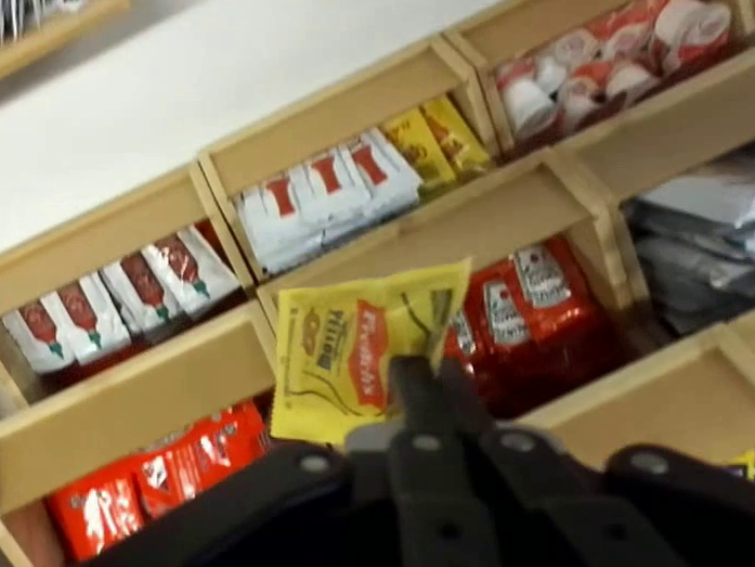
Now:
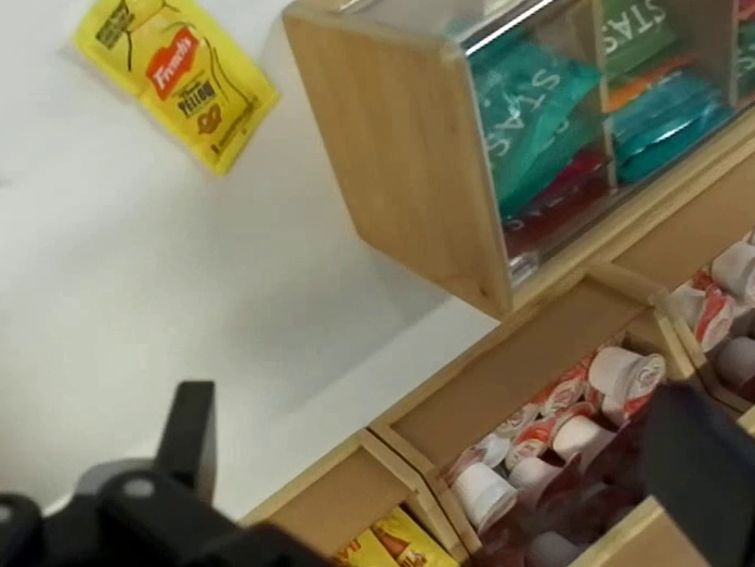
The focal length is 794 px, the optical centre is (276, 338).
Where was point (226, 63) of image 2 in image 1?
out of view
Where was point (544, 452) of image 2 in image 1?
[595, 94]
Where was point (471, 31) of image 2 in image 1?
out of view
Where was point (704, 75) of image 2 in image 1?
out of view
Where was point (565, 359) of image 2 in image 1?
out of view
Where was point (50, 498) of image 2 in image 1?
[164, 12]
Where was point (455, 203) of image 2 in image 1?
out of view
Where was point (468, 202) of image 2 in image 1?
out of view
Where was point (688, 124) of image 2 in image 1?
out of view
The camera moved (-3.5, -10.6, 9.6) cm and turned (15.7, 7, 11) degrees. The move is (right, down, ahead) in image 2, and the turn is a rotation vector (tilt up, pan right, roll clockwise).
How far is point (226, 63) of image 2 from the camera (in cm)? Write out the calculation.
Match in image 1: out of view, so can't triangulate
Depth ≈ 29.6 cm
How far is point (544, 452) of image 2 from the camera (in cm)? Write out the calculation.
Match in image 1: (595, 94)
Lens distortion: small
Corrected for the turn = (595, 94) rotated by (-15.7, -7, -11) degrees = (447, 280)
Shift in y = 280 - 452 = -172 px
Pixels from centre = 280 - 338 = -58 px
Depth = (focal length × move down - pixels from centre × move ahead) / shift = (794 × (-10.6) - (-58) × 9.6) / (-172) = (-8416.4 - (-556.8)) / (-172) = -7859.6 / (-172) = 45.7 cm
